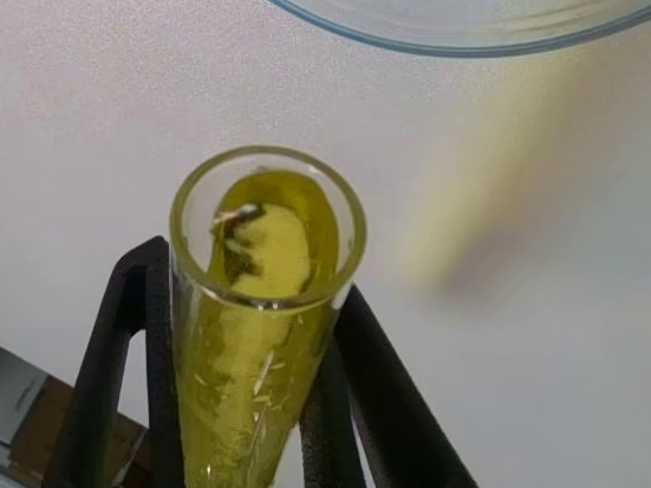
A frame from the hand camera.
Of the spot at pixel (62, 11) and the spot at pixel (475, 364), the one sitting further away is the spot at pixel (475, 364).
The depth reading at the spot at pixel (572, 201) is 7.7 in.
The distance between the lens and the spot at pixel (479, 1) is 4.8 in.
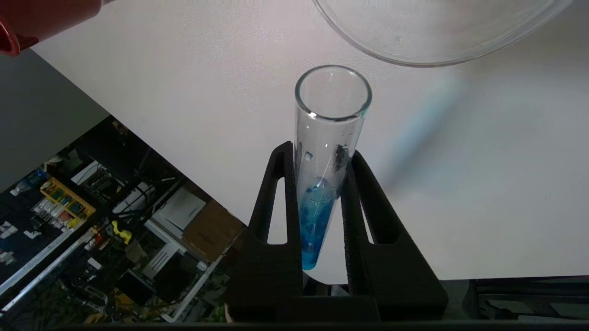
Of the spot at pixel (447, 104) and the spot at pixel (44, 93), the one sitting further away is the spot at pixel (44, 93).
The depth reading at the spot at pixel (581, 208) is 6.2 in.
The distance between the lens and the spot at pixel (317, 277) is 18.1 in.
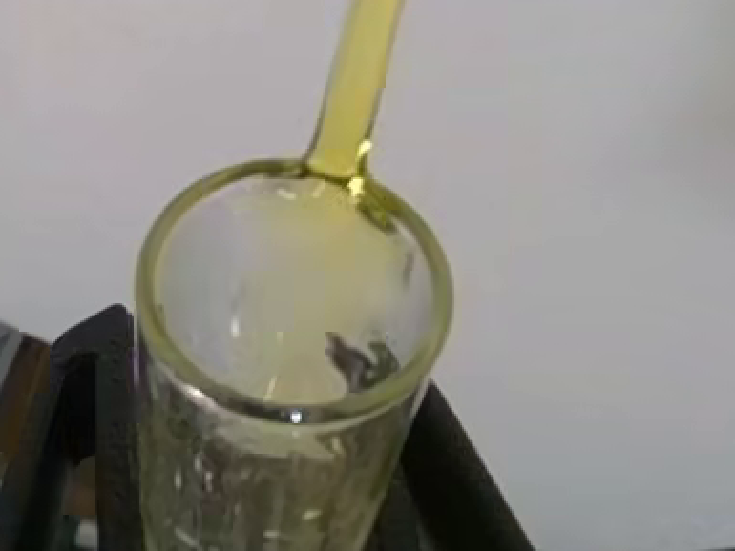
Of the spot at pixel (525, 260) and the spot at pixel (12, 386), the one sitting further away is the spot at pixel (12, 386).
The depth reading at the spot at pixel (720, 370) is 11.6 in.
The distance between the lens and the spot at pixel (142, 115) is 10.8 in.
